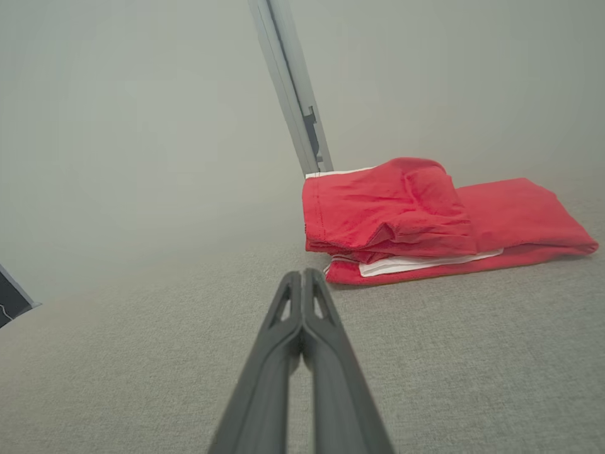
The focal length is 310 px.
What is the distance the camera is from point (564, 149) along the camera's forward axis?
0.67 meters

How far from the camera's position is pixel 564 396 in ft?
0.47

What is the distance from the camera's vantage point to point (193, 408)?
235 millimetres

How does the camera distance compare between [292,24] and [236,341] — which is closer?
[236,341]

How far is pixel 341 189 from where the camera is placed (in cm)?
34.7

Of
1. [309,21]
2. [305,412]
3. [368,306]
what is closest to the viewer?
[305,412]

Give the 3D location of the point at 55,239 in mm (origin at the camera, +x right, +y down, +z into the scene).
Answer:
(-714, 35, 872)

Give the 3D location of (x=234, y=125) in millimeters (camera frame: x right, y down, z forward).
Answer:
(-154, -229, 717)

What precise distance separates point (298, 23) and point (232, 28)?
0.13m

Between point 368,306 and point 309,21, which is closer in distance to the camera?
point 368,306

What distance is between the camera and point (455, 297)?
226 millimetres

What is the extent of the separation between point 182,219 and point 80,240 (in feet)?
1.07

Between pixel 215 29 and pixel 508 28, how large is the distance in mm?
568

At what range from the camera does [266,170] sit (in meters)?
0.75

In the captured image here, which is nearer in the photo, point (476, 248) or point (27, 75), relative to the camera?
point (476, 248)

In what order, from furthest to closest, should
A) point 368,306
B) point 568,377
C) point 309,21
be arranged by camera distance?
point 309,21 > point 368,306 > point 568,377

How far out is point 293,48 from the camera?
65.4 cm

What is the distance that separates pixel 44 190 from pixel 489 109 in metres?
1.10

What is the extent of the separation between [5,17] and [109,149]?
331 millimetres

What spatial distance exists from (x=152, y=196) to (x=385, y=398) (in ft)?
2.56

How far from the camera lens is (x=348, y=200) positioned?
0.33 metres

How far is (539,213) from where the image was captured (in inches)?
9.90

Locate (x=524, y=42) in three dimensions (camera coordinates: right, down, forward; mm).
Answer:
(426, -353, 609)
